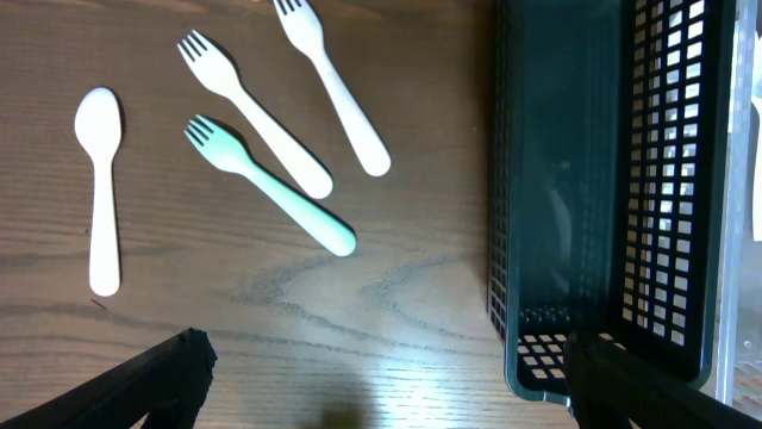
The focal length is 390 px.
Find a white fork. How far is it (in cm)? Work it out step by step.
Pixel: (212, 69)
Edge pixels: (184, 39), (330, 192)
Size in the image = √((330 − 184)² + (192 − 39)²) = 211 px
Real size ≈ 15.9 cm
Distance = focal length × real size / size in the image = 390 × 15.9 / 211 = 29.4 cm
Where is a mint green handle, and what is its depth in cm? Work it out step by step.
Pixel: (335, 236)
Edge pixels: (247, 170), (353, 249)
Size in the image = √((353 − 247)² + (249 − 170)²) = 132 px
Real size ≈ 10.2 cm
Distance = focal length × real size / size in the image = 390 × 10.2 / 132 = 30.1 cm
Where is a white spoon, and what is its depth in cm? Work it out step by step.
Pixel: (99, 119)
Edge pixels: (98, 88), (98, 293)
Size in the image = 293 − 88 = 205 px
Real size ≈ 15.9 cm
Distance = focal length × real size / size in the image = 390 × 15.9 / 205 = 30.2 cm
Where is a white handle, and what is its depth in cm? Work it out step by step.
Pixel: (298, 160)
Edge pixels: (237, 96), (327, 194)
Size in the image = √((327 − 237)² + (194 − 96)²) = 133 px
Real size ≈ 10.2 cm
Distance = focal length × real size / size in the image = 390 × 10.2 / 133 = 29.9 cm
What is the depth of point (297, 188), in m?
0.303
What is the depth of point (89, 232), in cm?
30.2
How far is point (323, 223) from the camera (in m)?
0.303
